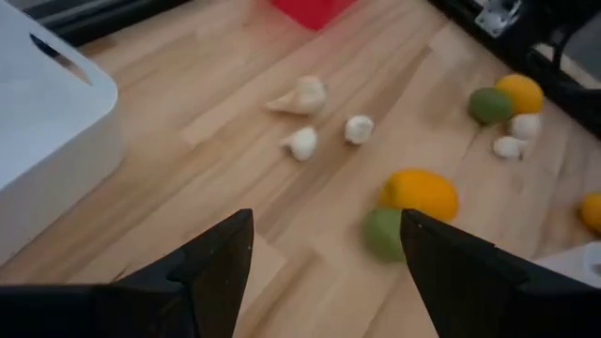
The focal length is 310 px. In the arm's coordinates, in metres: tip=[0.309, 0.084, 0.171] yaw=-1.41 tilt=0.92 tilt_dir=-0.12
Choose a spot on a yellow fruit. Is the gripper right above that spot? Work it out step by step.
Yellow fruit: pixel (416, 189)
Spot straight below the gripper: (246, 294)
Error right in the image ≈ 0.147 m
Error up in the image ≈ 0.094 m
Image right, in the arm's axes = (cos(yaw), sin(yaw)) = (cos(-1.41), sin(-1.41)) = (0.160, -0.987)
Image up, in the arm's axes = (-sin(yaw), cos(yaw)) = (0.987, 0.160)
Move = error right × image right + error up × image up = 0.147 × (0.160, -0.987) + 0.094 × (0.987, 0.160) = (0.116, -0.130) m
Goal = tip + move = (0.309, 0.084) + (0.116, -0.130) = (0.425, -0.046) m
Length of the move = √(0.116² + (-0.130)²) = 0.174 m
Lined up (within 0.02 m)? 0.174 ≥ 0.02, so no
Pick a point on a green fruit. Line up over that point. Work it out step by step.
Green fruit: pixel (382, 221)
Spot straight below the gripper: (246, 294)
Error right in the image ≈ 0.112 m
Error up in the image ≈ 0.062 m
Image right, in the arm's axes = (cos(yaw), sin(yaw)) = (cos(-1.41), sin(-1.41)) = (0.160, -0.987)
Image up, in the arm's axes = (-sin(yaw), cos(yaw)) = (0.987, 0.160)
Move = error right × image right + error up × image up = 0.112 × (0.160, -0.987) + 0.062 × (0.987, 0.160) = (0.079, -0.101) m
Goal = tip + move = (0.309, 0.084) + (0.079, -0.101) = (0.388, -0.017) m
Length of the move = √(0.079² + (-0.101)²) = 0.128 m
Already lined up (within 0.02 m)? 0.128 ≥ 0.02, so no
